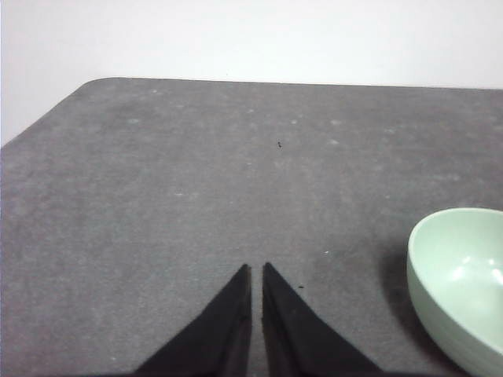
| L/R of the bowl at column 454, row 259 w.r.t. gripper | right |
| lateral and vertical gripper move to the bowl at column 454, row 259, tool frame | 5.9 in to the right, then 3.0 in down |
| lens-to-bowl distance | 10.8 in |
